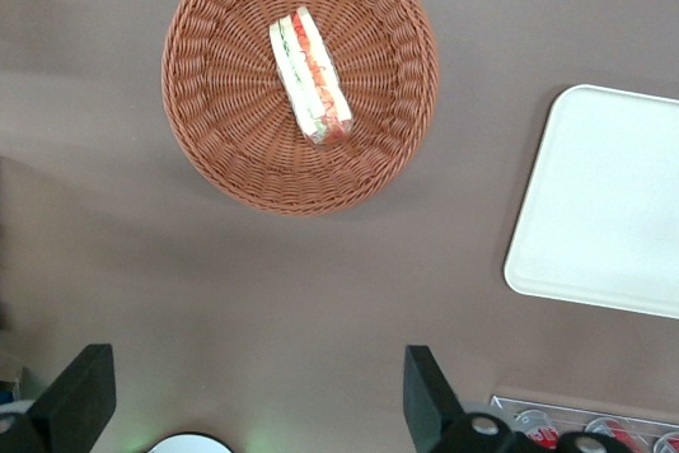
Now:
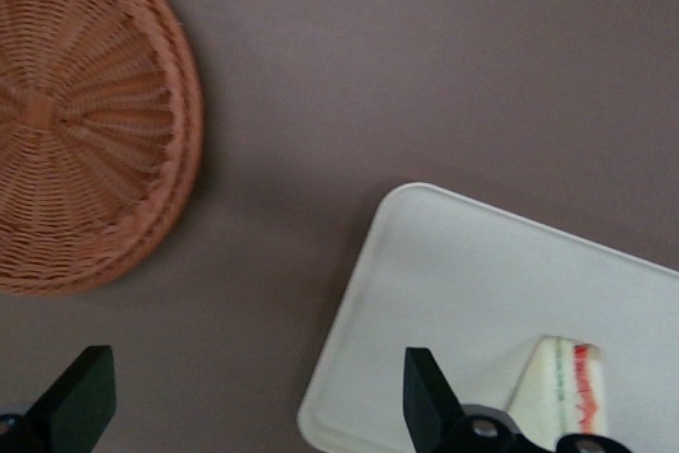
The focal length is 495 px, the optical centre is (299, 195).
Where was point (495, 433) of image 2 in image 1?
on the gripper
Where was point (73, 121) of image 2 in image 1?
hidden
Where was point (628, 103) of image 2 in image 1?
out of view
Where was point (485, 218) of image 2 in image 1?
[630, 102]
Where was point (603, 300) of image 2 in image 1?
out of view
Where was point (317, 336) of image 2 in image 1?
[511, 213]
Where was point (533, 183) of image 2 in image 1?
[664, 70]
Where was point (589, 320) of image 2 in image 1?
out of view
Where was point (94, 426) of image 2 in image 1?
on the gripper
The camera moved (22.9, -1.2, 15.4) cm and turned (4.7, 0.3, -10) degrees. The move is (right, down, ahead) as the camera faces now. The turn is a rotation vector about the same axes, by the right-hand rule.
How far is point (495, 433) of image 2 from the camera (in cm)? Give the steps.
In image 1: it moves with the camera, so can't triangulate
Depth: about 10.1 cm
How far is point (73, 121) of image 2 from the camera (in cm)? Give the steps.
In image 1: hidden, so can't triangulate
Depth: about 41.4 cm
